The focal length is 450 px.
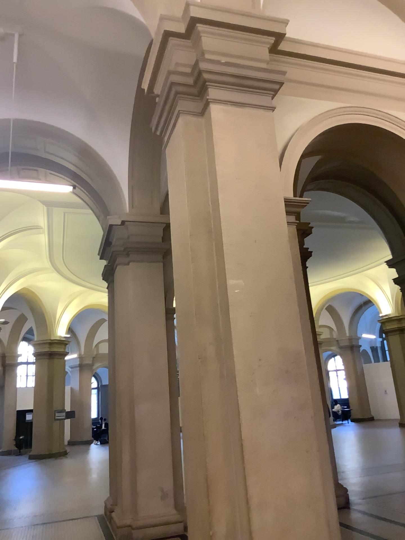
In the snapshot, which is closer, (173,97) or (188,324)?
(188,324)

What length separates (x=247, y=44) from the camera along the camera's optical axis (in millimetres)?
3738

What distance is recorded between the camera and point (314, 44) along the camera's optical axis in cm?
404

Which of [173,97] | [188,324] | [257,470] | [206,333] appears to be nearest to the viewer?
[257,470]

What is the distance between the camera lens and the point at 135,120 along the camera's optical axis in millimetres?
4523

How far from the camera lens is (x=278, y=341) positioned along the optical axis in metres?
3.06

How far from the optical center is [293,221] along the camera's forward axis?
3520mm

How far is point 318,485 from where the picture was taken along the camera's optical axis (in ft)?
9.29

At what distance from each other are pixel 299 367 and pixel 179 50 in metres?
2.68

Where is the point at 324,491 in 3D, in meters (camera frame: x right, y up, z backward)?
(0.78, -1.44, -2.83)

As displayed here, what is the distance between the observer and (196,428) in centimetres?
294

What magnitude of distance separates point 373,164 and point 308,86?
1.14m

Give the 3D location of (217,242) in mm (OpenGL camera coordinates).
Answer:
(113, 157, -3238)

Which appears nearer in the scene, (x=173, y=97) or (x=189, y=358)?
(x=189, y=358)

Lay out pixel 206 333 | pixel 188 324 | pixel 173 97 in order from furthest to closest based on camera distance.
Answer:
1. pixel 173 97
2. pixel 188 324
3. pixel 206 333

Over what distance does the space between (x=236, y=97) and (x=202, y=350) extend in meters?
1.99

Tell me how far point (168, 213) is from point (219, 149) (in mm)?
663

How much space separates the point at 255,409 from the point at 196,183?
1.72m

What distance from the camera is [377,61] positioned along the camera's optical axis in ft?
13.8

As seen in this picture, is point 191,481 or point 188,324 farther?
point 188,324

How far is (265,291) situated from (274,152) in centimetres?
118

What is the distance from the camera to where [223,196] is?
130 inches

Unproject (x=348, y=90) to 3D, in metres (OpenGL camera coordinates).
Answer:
(1.38, 1.63, -4.21)
